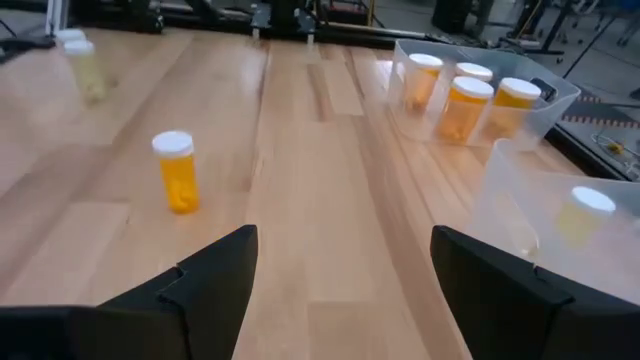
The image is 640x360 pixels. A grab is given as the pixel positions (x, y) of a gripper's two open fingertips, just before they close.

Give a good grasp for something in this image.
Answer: [[151, 189], [203, 162]]

